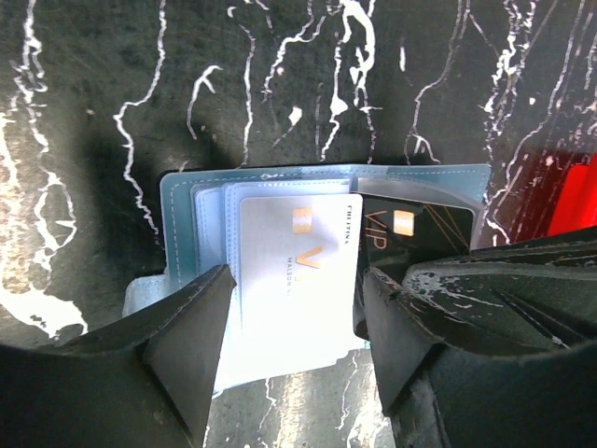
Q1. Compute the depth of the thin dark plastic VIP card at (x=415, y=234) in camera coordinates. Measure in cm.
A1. From the look of it, the thin dark plastic VIP card at (x=415, y=234) is 15.4 cm from the camera.

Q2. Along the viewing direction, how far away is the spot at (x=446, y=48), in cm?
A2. The photo places the spot at (x=446, y=48) at a depth of 17.5 cm.

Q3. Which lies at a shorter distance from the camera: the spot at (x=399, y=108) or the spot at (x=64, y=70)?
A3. Checking the spot at (x=399, y=108) against the spot at (x=64, y=70), the one with less depth is the spot at (x=64, y=70).

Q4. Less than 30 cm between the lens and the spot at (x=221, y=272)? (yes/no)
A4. Yes

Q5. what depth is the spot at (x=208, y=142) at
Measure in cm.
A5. The range from the camera to the spot at (x=208, y=142) is 13.9 cm.

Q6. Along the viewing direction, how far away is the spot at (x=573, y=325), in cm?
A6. The spot at (x=573, y=325) is at a depth of 12.1 cm.

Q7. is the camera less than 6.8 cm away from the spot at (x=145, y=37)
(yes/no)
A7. No

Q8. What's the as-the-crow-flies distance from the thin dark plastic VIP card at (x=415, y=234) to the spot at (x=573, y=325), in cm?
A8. Measured in 3D, the distance from the thin dark plastic VIP card at (x=415, y=234) to the spot at (x=573, y=325) is 6.2 cm.

